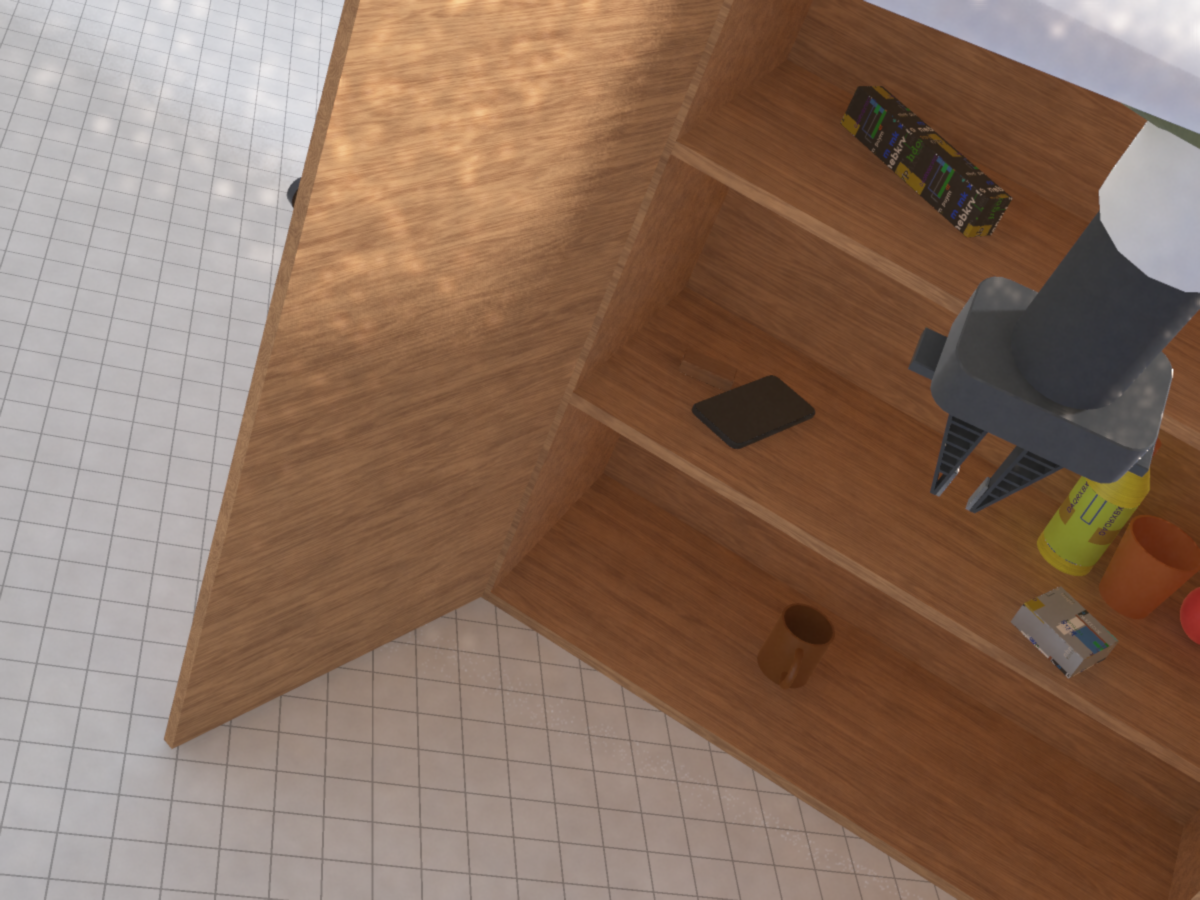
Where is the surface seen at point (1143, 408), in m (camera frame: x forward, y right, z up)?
(0.545, 0.192, 0.015)

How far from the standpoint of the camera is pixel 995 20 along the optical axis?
0.892 ft

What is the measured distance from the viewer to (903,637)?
1933mm

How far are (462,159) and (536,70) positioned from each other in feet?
0.297

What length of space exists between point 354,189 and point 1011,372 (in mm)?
703

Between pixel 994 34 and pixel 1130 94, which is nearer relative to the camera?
pixel 994 34

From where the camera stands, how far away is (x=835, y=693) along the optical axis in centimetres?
185.1

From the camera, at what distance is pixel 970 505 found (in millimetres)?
632

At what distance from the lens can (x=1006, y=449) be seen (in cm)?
175.3

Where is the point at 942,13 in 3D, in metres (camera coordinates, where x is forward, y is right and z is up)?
(0.265, 0.059, 0.075)

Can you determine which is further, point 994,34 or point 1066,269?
point 1066,269

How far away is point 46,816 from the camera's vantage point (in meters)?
1.401

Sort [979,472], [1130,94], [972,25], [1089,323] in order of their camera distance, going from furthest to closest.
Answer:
[979,472] → [1089,323] → [1130,94] → [972,25]

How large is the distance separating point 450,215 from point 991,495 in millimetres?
721

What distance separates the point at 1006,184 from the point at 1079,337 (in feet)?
3.763

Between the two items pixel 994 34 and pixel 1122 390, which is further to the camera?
pixel 1122 390

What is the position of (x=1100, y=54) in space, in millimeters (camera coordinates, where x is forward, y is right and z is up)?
(300, 98, 77)

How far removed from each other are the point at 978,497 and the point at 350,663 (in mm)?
1132

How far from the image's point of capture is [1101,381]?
0.520 meters

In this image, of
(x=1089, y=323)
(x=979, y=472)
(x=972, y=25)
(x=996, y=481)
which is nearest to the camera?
(x=972, y=25)

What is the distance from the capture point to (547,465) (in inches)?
66.45

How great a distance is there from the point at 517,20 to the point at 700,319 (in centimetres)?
69.0

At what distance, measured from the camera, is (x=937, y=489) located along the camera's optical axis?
0.632m
